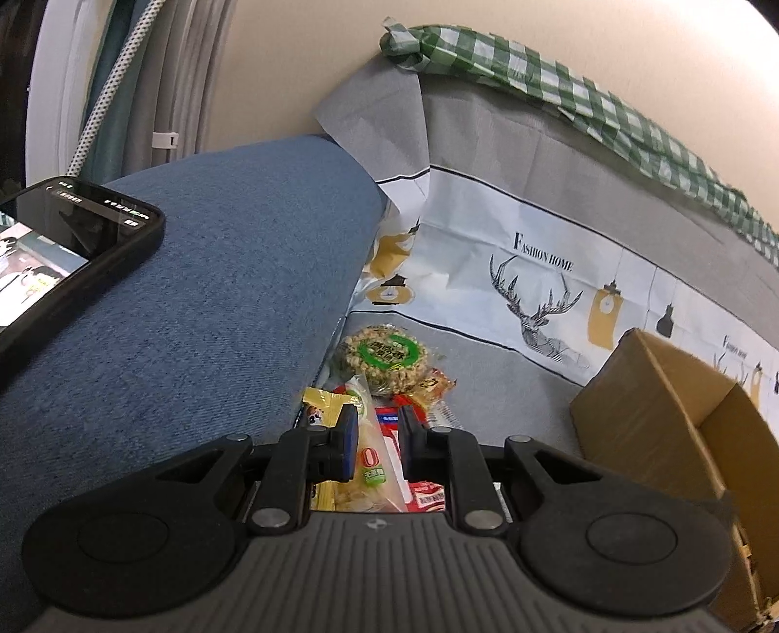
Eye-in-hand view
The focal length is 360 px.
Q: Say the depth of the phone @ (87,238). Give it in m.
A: 0.095 m.
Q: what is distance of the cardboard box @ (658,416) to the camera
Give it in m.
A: 0.246 m.
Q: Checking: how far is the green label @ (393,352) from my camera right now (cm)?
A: 33.9 cm.
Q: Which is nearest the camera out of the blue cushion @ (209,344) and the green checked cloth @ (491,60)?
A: The blue cushion.
